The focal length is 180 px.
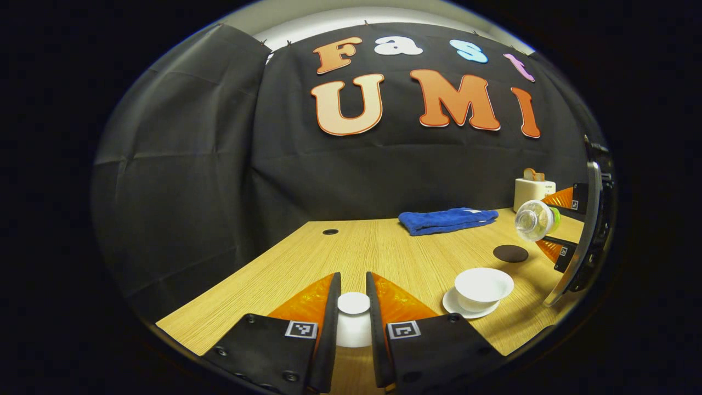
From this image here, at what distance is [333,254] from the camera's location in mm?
454

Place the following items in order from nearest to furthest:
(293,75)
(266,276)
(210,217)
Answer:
(266,276), (210,217), (293,75)

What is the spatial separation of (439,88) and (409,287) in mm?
788

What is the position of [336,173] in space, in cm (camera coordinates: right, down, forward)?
(-6.3, -12.5, 70.0)

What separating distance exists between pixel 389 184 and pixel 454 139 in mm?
347

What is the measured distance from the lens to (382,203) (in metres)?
0.715

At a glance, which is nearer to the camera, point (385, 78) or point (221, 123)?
point (221, 123)

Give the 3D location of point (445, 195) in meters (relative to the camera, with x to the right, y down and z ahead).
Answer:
(0.385, -0.024, 0.654)

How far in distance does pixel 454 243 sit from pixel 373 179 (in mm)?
411

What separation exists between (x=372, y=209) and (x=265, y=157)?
1.814 ft

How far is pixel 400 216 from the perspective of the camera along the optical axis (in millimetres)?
669

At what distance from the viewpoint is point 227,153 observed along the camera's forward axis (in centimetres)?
52.7

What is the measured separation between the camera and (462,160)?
59.6 centimetres

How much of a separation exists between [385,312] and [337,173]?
2.143 ft

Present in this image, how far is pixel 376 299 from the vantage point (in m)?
0.098

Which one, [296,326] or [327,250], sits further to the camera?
[327,250]

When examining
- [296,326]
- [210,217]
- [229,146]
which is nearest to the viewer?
[296,326]

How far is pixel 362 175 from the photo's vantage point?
0.691 m

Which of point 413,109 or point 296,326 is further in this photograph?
point 413,109

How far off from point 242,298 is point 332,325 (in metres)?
0.292

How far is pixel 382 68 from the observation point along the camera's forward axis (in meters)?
0.546

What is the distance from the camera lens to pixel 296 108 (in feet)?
2.167

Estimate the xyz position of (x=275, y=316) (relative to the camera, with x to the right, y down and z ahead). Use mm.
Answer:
(-45, 77, 73)
